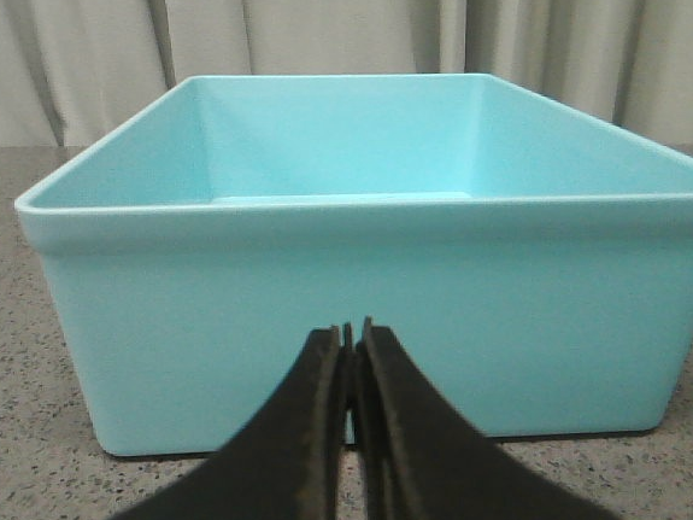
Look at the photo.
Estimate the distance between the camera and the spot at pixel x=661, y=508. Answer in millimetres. 204
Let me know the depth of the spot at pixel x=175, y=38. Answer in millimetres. 600
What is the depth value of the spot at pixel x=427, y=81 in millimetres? 462
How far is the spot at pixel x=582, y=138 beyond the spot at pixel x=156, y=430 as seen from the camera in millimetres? 78
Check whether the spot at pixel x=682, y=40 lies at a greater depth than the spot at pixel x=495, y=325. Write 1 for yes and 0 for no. 1
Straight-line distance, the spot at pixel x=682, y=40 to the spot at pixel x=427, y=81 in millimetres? 367
